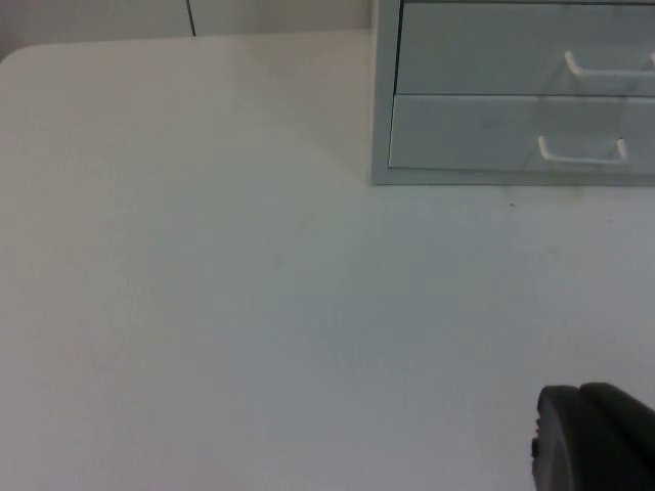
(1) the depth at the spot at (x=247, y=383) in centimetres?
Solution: 43.9
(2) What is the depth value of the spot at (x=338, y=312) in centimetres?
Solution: 47.8
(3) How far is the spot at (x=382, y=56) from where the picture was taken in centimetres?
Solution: 47.1
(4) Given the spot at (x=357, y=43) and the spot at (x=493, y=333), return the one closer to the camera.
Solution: spot at (x=493, y=333)
